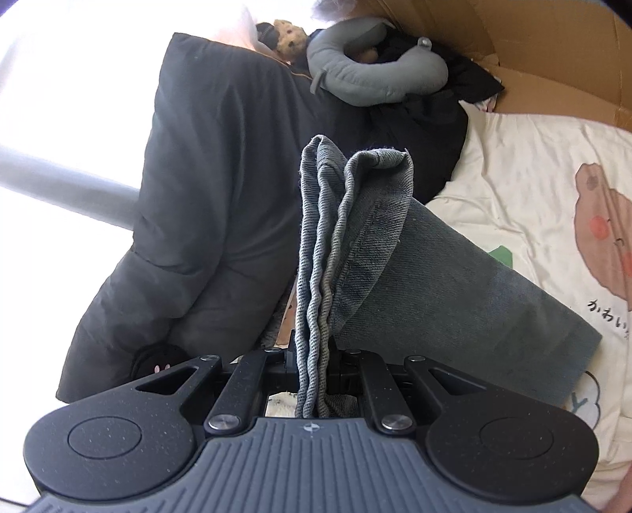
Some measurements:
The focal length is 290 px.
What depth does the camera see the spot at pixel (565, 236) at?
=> 32.5 cm
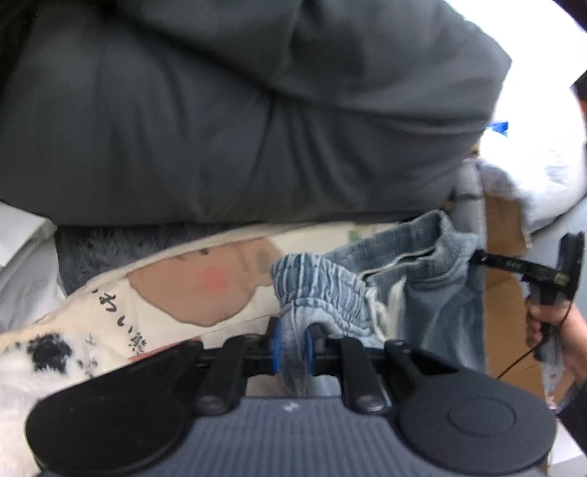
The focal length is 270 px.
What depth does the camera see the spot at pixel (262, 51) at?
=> 14.1 cm
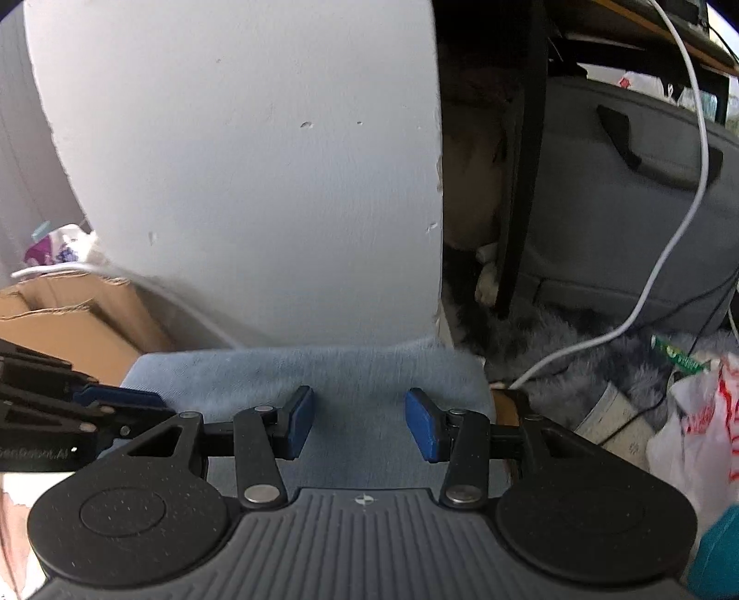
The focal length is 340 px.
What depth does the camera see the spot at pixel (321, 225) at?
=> 18.4 cm
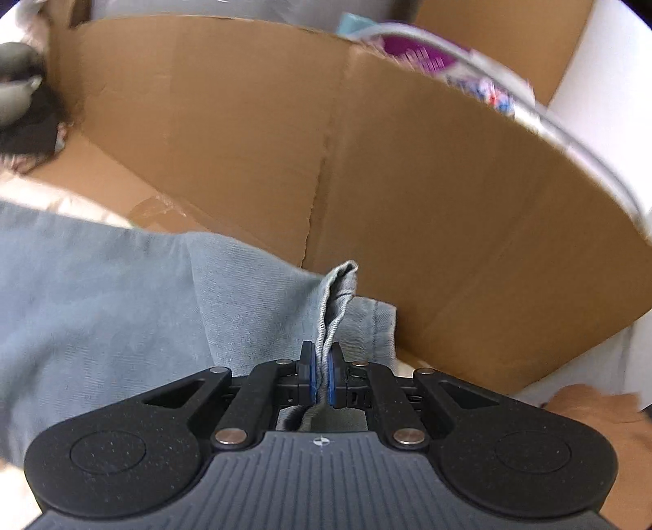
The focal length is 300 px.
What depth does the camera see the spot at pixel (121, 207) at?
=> 29.8 cm
